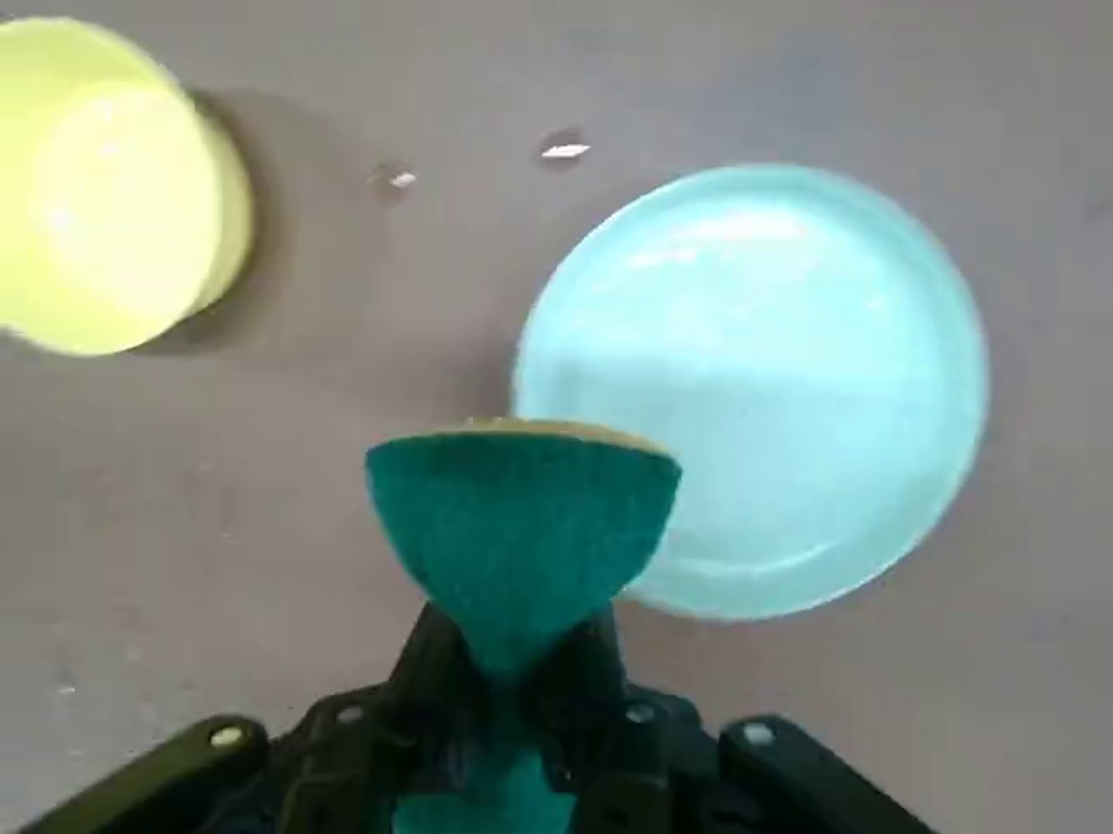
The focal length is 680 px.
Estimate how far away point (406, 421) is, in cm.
30.4
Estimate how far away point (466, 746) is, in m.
0.111
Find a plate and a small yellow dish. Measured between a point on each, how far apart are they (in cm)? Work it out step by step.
Plate: pixel (783, 383), depth: about 28.2 cm
Small yellow dish: pixel (103, 181), depth: about 28.6 cm
Offset in the image plane: about 30.2 cm
Depth offset = 28.6 - 28.2 = 0.4 cm
Total distance = sqrt(offset in the image plane^2 + depth offset^2) = sqrt(30.2^2 + 0.4^2) = 30.2 cm
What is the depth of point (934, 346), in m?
0.267
